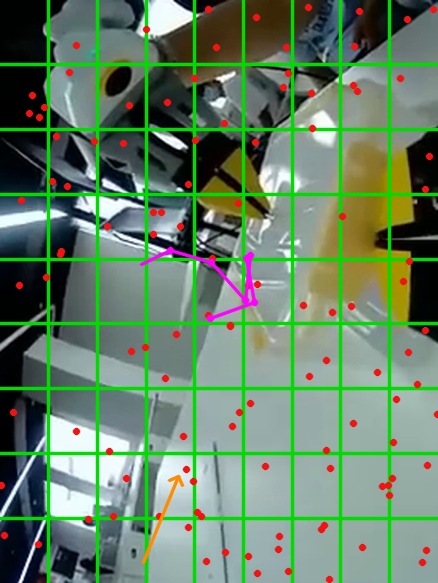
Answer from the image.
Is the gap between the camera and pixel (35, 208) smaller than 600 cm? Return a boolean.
True
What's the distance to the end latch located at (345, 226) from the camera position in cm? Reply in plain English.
It's roughly 12 cm from the lens.
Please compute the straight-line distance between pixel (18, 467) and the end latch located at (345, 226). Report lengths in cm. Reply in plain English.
Close to 645 cm.
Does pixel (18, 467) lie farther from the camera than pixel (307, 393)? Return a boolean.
True
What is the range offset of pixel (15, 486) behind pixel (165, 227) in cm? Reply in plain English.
About 315 cm further away.
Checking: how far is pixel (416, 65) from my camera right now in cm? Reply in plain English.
About 19 cm.
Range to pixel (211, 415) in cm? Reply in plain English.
Roughly 59 cm.
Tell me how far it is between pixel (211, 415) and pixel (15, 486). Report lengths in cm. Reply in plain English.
583 cm
